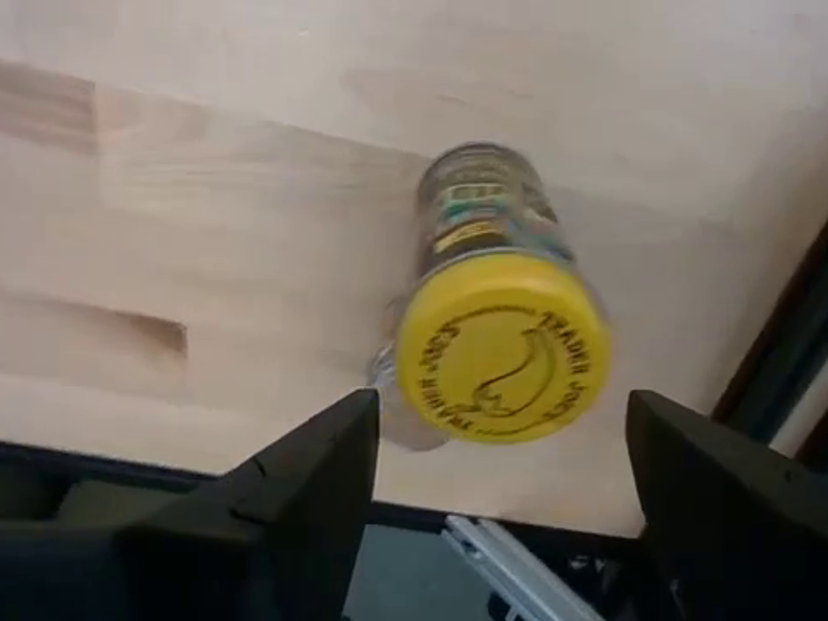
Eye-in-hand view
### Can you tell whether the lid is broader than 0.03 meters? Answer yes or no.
yes

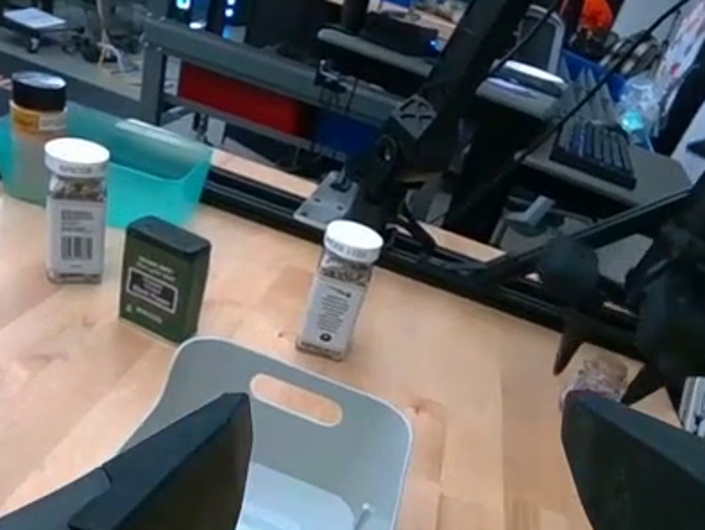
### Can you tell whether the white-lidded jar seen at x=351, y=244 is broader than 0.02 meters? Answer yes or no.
yes

